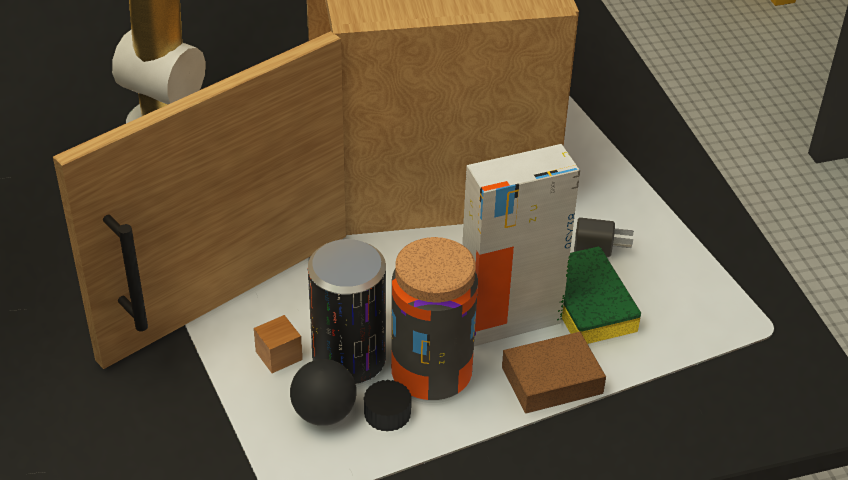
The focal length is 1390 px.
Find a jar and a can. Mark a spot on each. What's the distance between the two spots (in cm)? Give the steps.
Jar: at (433, 317), depth ≈ 114.0 cm
Can: at (349, 306), depth ≈ 115.7 cm
Offset in the image plane ≈ 7.0 cm
Depth offset = 115.7 − 114.0 = 1.7 cm
Distance = √(offset in the image plane² + depth offset²) = √(7.0² + 1.7²) = 7.2 cm
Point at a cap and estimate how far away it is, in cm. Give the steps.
Pixel: (387, 405)
Opposite edges: (387, 380), (387, 431)
Apparent size = 431 − 380 = 51 px
True size ≈ 4.5 cm
Distance from the camera = focal length × true size / apparent size = 1390 × 4.5 / 51 = 122.6 cm
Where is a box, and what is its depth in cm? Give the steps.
Pixel: (553, 372)
Opposite edges: (510, 383), (596, 361)
Apparent size = √((596 − 510)² + (383 − 361)²) = 89 px
True size ≈ 7.9 cm
Distance from the camera = focal length × true size / apparent size = 1390 × 7.9 / 89 = 123.4 cm
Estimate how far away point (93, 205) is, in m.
1.12
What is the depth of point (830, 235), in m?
2.71
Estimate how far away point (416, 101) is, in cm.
127.4
